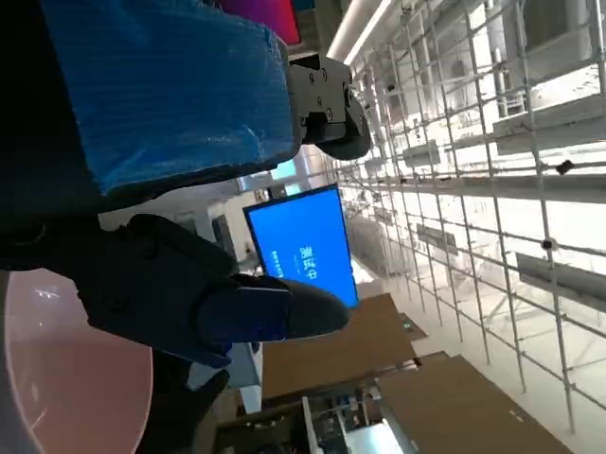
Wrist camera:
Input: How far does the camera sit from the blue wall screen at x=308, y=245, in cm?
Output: Depth: 143.7 cm.
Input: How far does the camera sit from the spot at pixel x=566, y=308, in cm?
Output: Depth: 299.5 cm.
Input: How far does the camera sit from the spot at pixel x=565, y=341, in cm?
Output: Depth: 304.7 cm.
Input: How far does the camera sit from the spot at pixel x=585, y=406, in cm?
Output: Depth: 282.1 cm.
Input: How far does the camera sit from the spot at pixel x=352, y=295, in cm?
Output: Depth: 157.4 cm.
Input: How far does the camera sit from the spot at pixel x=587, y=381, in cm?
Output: Depth: 283.1 cm.
